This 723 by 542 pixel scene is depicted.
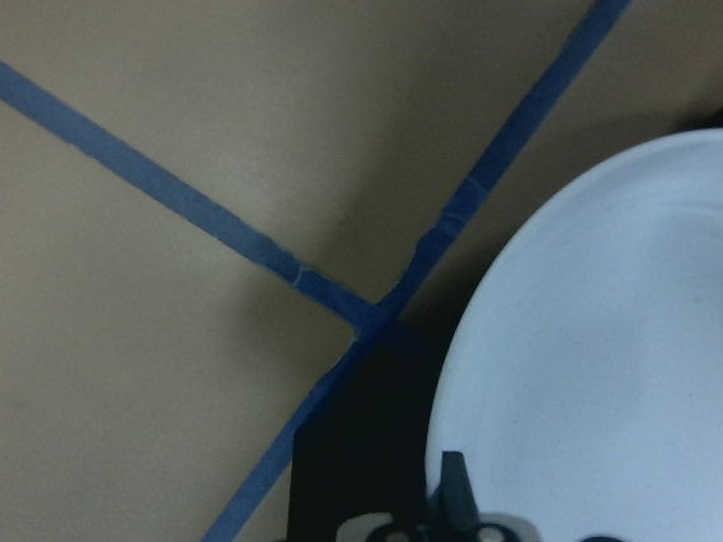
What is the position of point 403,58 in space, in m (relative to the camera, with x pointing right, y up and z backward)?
(0.013, 0.066, -0.185)

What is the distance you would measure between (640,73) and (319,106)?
0.10 meters

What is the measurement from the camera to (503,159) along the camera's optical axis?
0.638ft

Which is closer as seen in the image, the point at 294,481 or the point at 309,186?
the point at 309,186

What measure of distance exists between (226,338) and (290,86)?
0.09m

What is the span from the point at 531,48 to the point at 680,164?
2.32 inches

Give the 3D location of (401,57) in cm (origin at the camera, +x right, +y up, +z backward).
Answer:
(1.3, 6.6, -18.5)

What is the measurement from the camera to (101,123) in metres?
0.18

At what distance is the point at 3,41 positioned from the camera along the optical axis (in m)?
0.17

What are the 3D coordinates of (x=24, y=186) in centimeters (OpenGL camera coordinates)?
(-10.3, 2.6, -18.5)

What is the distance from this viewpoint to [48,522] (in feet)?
0.70

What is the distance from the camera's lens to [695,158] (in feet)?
0.53

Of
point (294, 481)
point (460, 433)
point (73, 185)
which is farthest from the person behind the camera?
point (294, 481)

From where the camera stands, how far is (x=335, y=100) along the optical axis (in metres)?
0.19

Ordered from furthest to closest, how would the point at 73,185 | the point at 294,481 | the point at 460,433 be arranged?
the point at 294,481 > the point at 73,185 > the point at 460,433

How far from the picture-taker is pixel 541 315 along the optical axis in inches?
6.76

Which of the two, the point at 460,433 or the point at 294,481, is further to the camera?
the point at 294,481

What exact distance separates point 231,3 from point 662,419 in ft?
0.61

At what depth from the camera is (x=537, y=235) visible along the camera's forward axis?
16.0 centimetres

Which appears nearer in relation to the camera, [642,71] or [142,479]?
[642,71]

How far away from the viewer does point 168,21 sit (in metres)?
0.18

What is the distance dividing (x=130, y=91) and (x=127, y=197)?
0.105 feet

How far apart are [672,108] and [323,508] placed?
180mm
